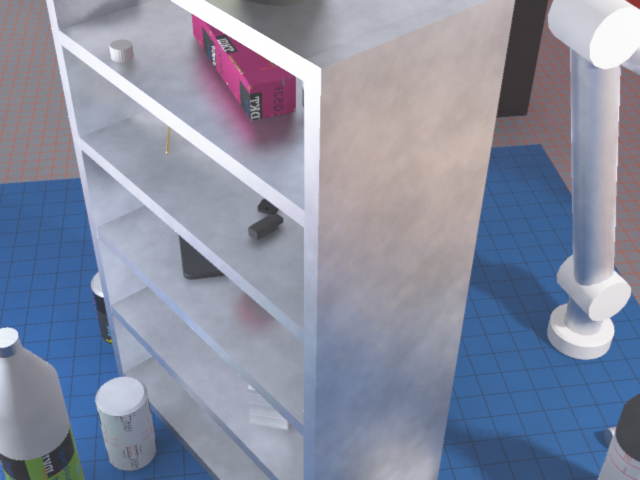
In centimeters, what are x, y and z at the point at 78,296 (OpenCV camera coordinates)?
(-39.7, 9.3, 146.4)

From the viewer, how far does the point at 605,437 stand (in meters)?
1.250

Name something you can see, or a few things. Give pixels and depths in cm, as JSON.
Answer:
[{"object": "plug", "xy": [265, 226], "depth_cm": 90.9}, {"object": "box", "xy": [247, 73], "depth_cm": 82.1}]

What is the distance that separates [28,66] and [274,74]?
3253 millimetres

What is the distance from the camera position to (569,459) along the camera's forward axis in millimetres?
1226

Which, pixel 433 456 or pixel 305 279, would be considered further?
pixel 433 456

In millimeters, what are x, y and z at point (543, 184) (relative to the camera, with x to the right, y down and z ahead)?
(432, -107, 1724)

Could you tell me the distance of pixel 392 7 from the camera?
2.316 feet

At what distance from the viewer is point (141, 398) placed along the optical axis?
44.98 inches

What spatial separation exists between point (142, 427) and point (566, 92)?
2939mm

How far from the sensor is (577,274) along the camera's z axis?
1.299m

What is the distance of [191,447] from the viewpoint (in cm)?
121.2

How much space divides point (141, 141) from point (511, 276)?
2.406 feet

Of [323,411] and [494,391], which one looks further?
[494,391]

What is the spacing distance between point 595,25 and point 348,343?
44.9 cm

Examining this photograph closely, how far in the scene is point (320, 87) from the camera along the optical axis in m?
0.637

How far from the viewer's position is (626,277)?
9.180 ft
